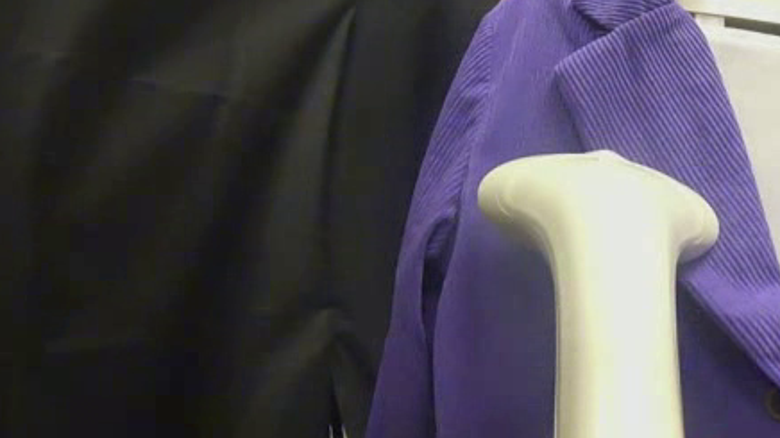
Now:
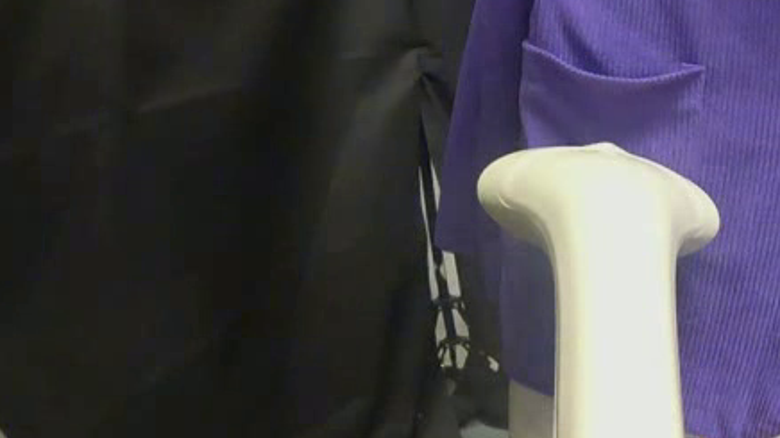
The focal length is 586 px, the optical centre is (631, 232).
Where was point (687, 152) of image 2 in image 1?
out of view
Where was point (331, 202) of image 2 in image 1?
out of view
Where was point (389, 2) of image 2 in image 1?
[302, 251]
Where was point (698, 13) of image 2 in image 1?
out of view
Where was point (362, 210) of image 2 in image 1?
out of view
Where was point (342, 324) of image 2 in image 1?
out of view
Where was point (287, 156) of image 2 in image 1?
[194, 408]
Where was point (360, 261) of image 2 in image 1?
out of view
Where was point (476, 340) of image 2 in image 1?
out of view
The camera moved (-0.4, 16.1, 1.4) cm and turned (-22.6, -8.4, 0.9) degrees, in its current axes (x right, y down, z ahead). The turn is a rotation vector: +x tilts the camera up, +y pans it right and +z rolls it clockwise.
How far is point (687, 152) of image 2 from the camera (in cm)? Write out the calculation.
Match in image 1: out of view, so can't triangulate
Depth ≈ 32.8 cm
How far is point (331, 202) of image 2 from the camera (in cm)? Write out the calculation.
Match in image 1: out of view, so can't triangulate
Depth ≈ 95.5 cm
